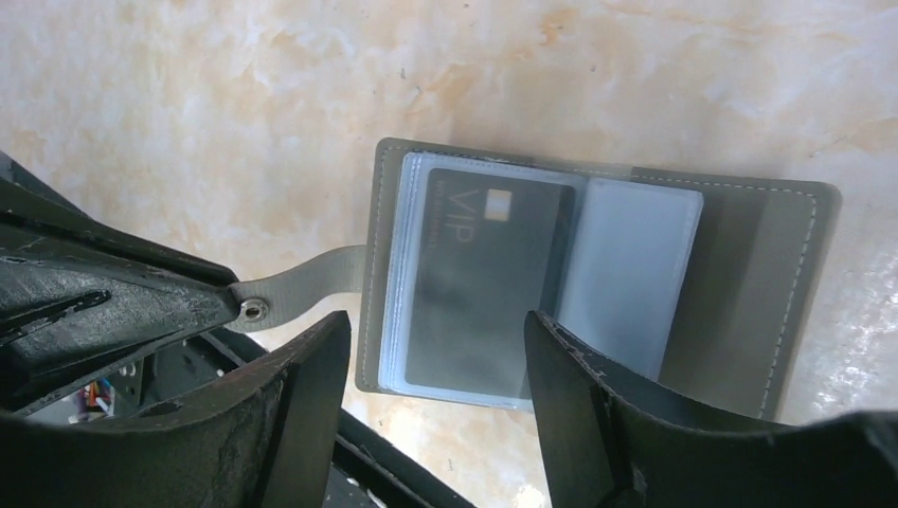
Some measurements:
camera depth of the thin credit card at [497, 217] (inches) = 6.2
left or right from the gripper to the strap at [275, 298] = left
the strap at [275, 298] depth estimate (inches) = 6.3
